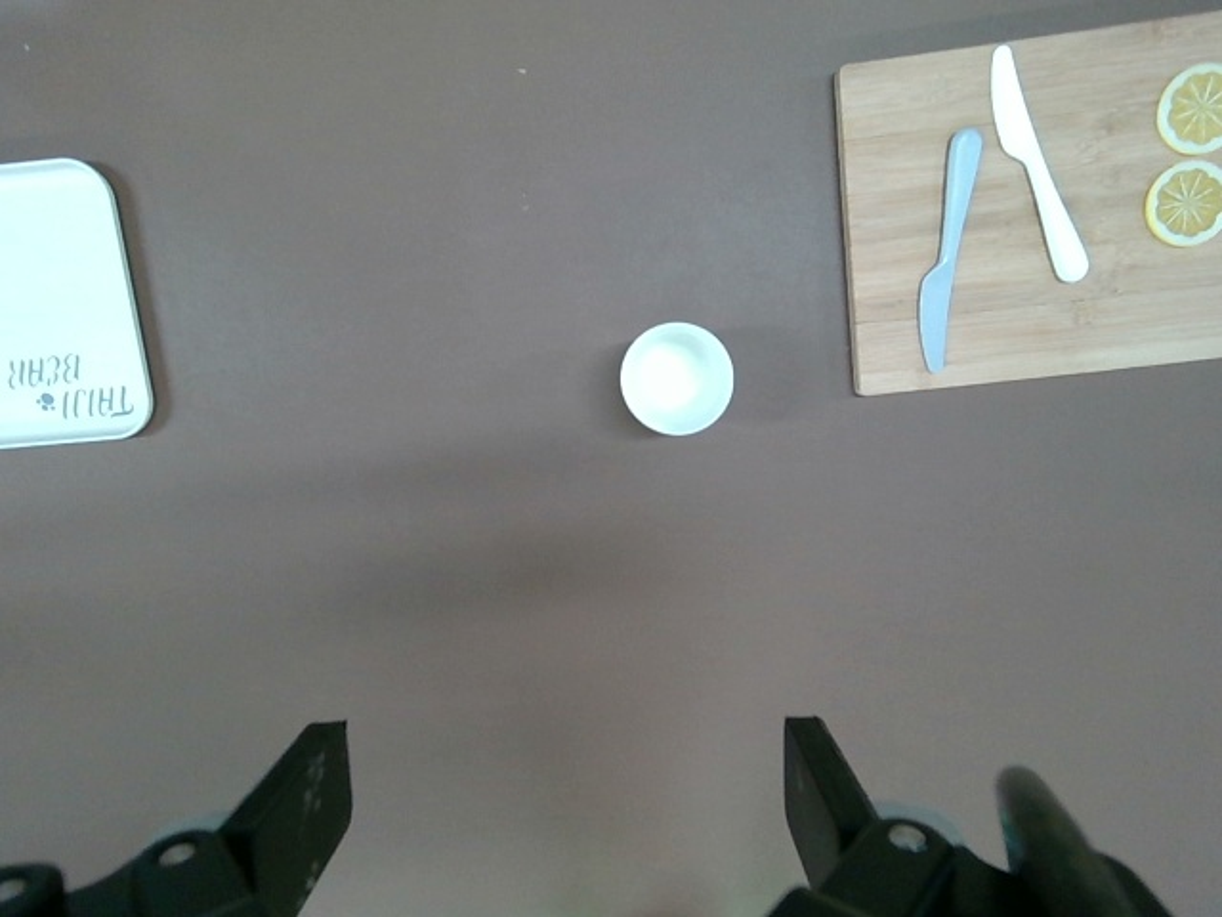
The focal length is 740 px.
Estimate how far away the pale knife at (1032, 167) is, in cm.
53.8
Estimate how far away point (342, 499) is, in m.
0.612
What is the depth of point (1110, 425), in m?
0.571
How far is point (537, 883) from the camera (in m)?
0.664
